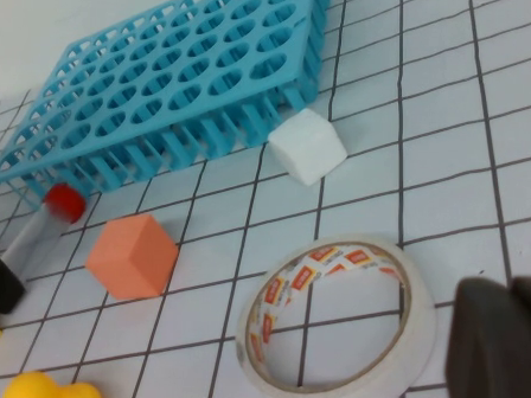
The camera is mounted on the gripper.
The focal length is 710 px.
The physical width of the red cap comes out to three centimetres.
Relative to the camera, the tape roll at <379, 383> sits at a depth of twenty-nine centimetres.
